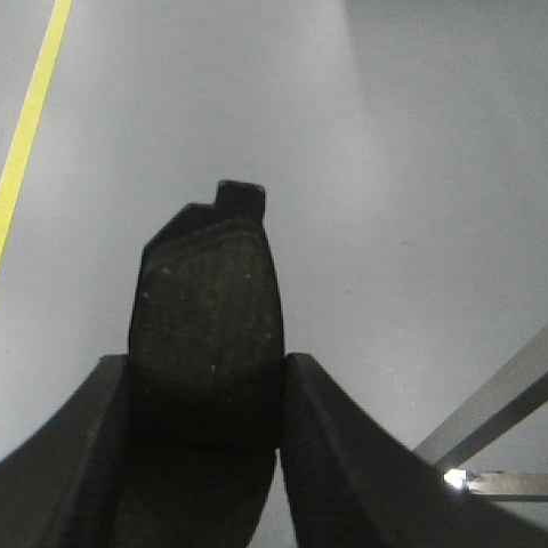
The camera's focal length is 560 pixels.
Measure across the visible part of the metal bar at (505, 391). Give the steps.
True size ≈ 5.8 cm
Edge pixels: (492, 377), (527, 415)
Size in the image = sqrt((527 - 492)^2 + (415 - 377)^2) = 52 px
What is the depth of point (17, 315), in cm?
119.4
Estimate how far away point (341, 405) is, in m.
0.101
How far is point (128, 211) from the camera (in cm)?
138.1
